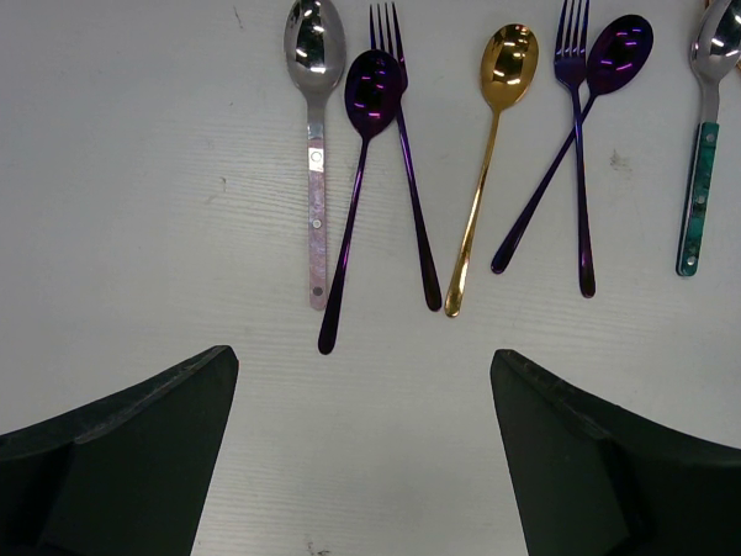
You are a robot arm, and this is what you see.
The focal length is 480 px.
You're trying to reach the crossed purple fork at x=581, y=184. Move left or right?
right

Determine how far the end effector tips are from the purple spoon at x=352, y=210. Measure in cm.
~20.4 cm

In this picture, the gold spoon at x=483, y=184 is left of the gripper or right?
right

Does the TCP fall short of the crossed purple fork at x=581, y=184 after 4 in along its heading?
yep

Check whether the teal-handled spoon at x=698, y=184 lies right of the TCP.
yep

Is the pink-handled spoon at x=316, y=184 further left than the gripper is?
yep

